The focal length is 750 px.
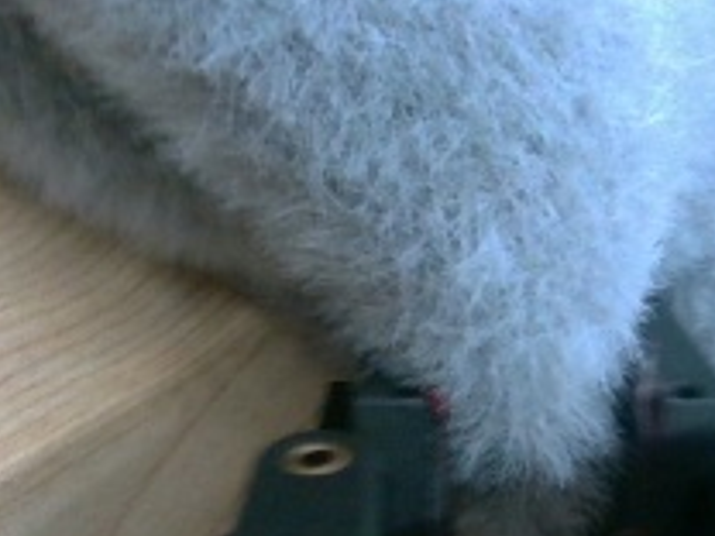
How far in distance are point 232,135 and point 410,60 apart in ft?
0.064

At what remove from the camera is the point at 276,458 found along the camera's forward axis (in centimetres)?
7.3

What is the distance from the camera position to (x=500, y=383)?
7.8cm

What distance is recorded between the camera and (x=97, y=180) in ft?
0.336

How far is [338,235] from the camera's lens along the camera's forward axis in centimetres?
7.8

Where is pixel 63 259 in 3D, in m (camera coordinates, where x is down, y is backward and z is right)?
(-0.001, -0.106, -0.039)

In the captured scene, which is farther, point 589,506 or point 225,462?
point 225,462

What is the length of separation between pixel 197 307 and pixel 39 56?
0.038 metres

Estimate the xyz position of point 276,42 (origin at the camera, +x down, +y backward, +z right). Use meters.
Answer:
(-0.022, -0.076, -0.008)

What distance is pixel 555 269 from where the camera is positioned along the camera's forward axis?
0.252 feet

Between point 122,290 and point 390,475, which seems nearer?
point 390,475

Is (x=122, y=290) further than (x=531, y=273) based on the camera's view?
Yes

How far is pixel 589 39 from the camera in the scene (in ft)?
0.259

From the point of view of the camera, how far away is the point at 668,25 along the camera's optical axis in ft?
0.266

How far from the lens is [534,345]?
7.7cm

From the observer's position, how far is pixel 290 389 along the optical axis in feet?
0.349

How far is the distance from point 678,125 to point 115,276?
0.076 meters

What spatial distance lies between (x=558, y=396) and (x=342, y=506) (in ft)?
0.091

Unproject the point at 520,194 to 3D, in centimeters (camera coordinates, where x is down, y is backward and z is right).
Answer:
(-0.8, -7.6, 1.7)

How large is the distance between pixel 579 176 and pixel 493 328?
0.060 feet

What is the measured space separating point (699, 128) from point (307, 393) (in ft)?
0.198
